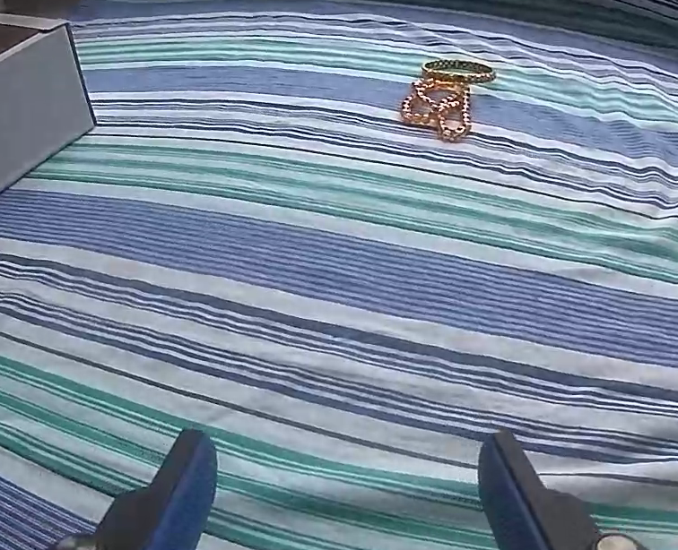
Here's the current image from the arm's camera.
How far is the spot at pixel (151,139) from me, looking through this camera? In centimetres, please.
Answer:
Roughly 41.3 centimeters.
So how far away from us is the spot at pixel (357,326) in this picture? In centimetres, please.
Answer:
Around 28.1 centimeters.
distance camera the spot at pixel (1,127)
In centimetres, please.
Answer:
Maybe 35.4 centimeters.
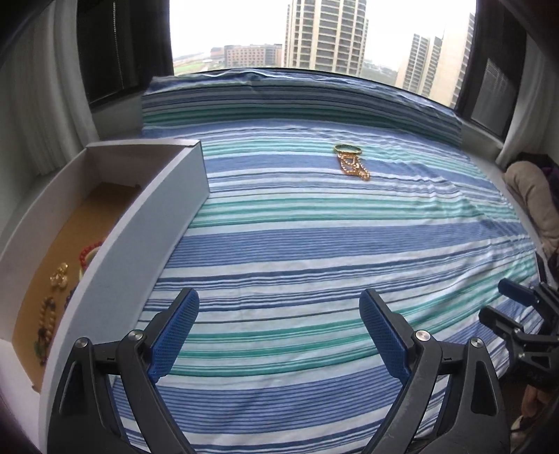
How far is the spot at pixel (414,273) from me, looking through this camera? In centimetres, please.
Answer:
Roughly 26.5 centimeters.
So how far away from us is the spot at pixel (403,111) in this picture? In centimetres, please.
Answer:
Around 56.3 centimeters.
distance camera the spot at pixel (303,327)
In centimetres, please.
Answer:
Maybe 22.0 centimeters.
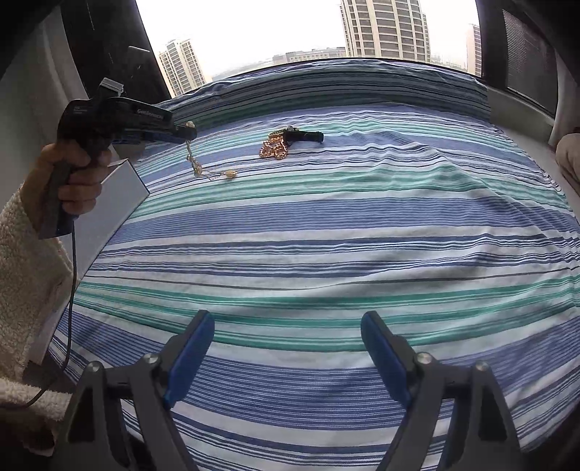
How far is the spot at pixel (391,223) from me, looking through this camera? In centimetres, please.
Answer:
Roughly 23.1 centimeters.
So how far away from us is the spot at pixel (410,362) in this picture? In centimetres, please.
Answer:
Around 6.8 centimeters.
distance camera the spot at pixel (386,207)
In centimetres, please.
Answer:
Maybe 24.8 centimeters.
